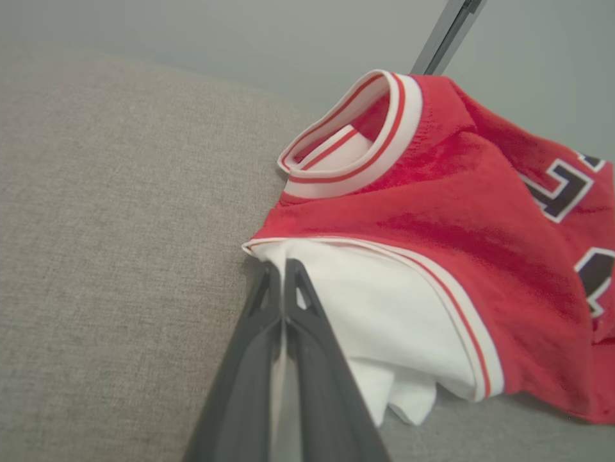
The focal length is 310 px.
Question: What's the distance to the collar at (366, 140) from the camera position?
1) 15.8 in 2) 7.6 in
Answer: 2

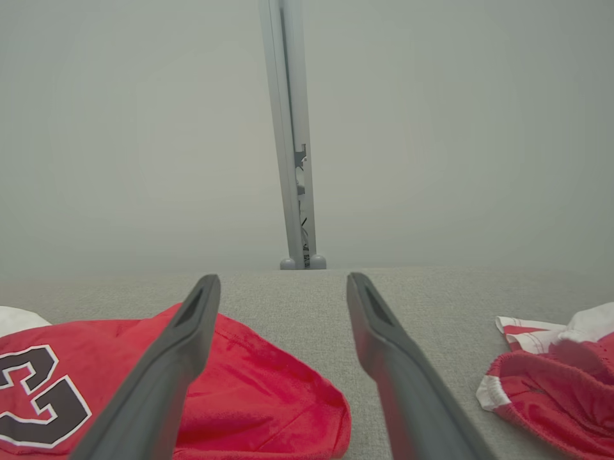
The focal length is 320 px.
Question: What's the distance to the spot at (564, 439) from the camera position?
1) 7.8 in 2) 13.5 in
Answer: 1

